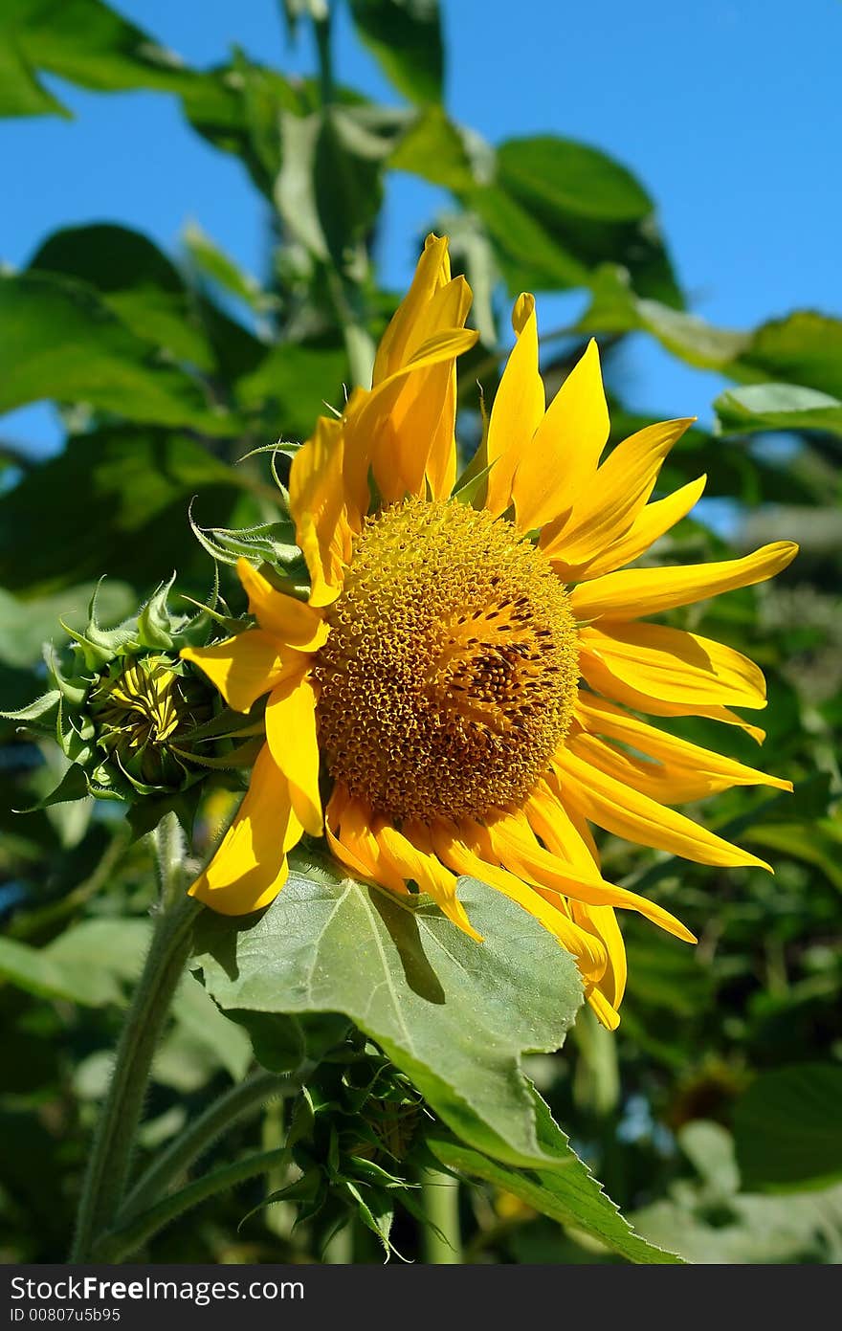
**the sunflower head seen at (484, 647), width**
0.186 m

**Distance between the green leaf seen at (412, 990) and the flower disc florets seen at (445, 664) please**
0.080 m

**the flower disc florets how wide**
0.072 m

